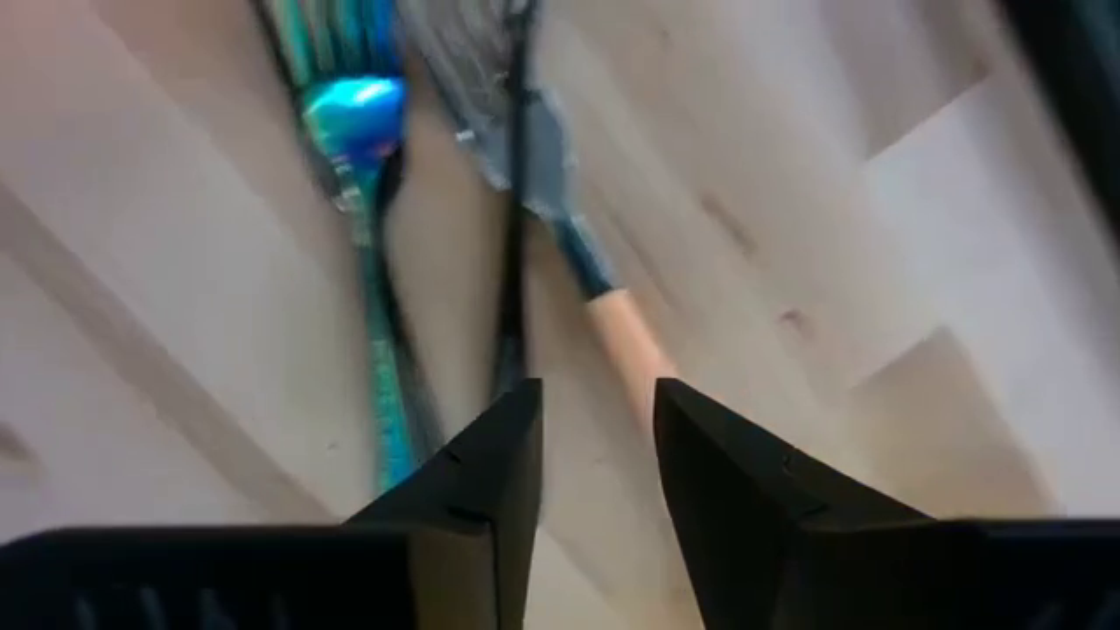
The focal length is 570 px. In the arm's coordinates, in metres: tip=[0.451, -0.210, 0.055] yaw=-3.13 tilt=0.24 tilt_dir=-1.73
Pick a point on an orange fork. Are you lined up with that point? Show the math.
Orange fork: at (602, 315)
Where the gripper would land: (588, 355)
Error right in the picture ≈ 0.003 m
Error up in the picture ≈ 0.012 m
Picture right, in the arm's axes = (cos(yaw), sin(yaw)) = (cos(-3.13), sin(-3.13)) = (-1.000, -0.012)
Picture up, in the arm's axes = (-sin(yaw), cos(yaw)) = (0.012, -1.000)
Move = error right × picture right + error up × picture up = 0.003 × (-1.000, -0.012) + 0.012 × (0.012, -1.000) = (-0.003, -0.012) m
New position = tip + move = (0.451, -0.210) + (-0.003, -0.012) = (0.448, -0.222) m
Length of the move = √((-0.003)² + (-0.012)²) = 0.012 m
Lined up (within 0.02 m)? 0.012 < 0.02, so yes
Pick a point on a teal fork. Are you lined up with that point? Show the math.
Teal fork: at (366, 263)
Where the gripper would land: (588, 355)
Error right in the picture ≈ -0.059 m
Error up in the picture ≈ 0.027 m
Picture right, in the arm's axes = (cos(yaw), sin(yaw)) = (cos(-3.13), sin(-3.13)) = (-1.000, -0.012)
Picture up, in the arm's axes = (-sin(yaw), cos(yaw)) = (0.012, -1.000)
Move = error right × picture right + error up × picture up = -0.059 × (-1.000, -0.012) + 0.027 × (0.012, -1.000) = (0.059, -0.026) m
New position = tip + move = (0.451, -0.210) + (0.059, -0.026) = (0.510, -0.236) m
Length of the move = √(0.059² + (-0.026)²) = 0.064 m
Lined up (within 0.02 m)? 0.064 ≥ 0.02, so no
